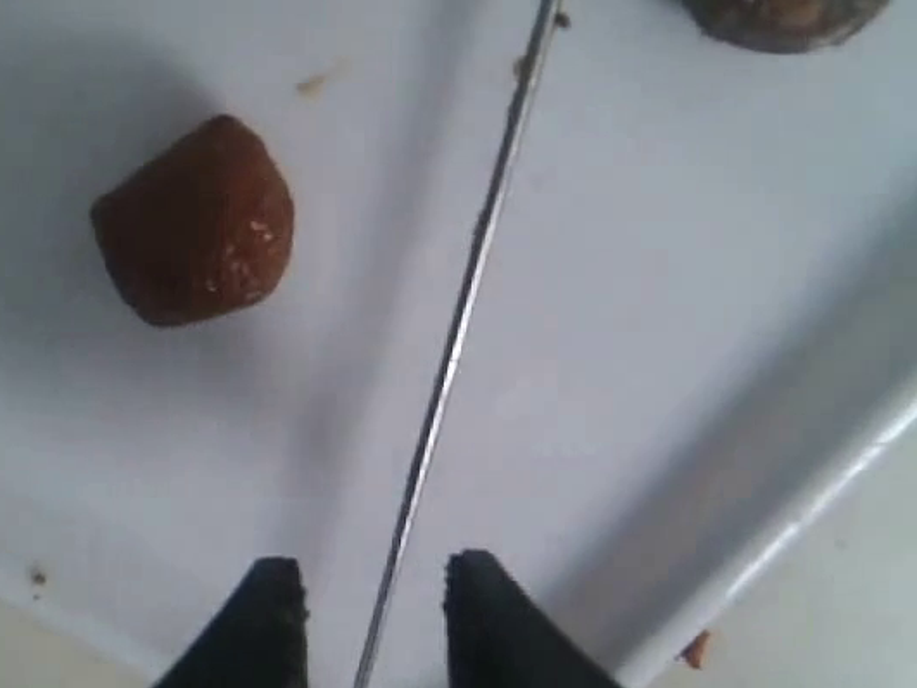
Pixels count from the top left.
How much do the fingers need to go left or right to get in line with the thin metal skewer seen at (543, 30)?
right by 2.3 cm
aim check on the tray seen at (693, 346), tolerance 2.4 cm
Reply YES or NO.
NO
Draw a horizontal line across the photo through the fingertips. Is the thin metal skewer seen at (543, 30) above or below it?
above
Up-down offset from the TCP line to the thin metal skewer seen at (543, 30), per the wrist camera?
up by 7.8 cm
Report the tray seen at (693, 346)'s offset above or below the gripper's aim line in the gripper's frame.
up by 3.4 cm
